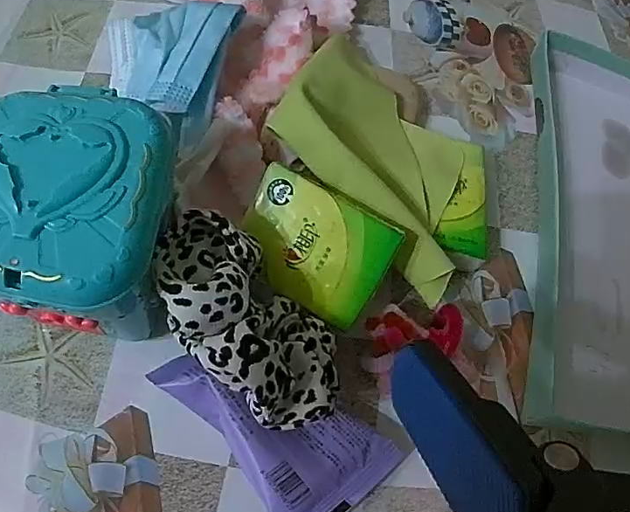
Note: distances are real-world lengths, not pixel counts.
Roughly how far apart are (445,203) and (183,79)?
0.14 metres

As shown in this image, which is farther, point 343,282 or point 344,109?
point 344,109

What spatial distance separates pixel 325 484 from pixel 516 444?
0.452 ft

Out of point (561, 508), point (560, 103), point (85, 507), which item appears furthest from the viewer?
point (560, 103)

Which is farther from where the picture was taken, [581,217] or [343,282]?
[581,217]

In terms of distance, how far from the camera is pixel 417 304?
0.26 m

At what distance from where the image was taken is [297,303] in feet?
0.74

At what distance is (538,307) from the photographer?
0.26 meters

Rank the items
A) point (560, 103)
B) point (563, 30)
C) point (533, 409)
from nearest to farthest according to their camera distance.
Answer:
point (533, 409) → point (560, 103) → point (563, 30)

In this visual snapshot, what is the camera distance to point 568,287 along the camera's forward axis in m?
0.27

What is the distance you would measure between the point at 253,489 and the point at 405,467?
0.222 ft

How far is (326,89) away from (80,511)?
0.739 ft

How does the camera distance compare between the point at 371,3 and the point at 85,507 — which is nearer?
the point at 85,507

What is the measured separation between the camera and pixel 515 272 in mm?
276

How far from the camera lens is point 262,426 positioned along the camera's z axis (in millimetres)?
206

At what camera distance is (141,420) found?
0.22m

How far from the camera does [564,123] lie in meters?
0.31

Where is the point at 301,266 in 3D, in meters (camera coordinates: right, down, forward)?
(-0.006, 0.004, 0.223)

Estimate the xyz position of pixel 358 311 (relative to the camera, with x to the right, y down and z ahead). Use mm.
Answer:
(19, 23, 223)

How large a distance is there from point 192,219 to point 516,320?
0.17 metres

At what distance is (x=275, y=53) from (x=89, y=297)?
0.17 meters

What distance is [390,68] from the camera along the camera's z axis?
0.32 metres

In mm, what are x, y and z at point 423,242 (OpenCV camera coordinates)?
(48, -5, 234)
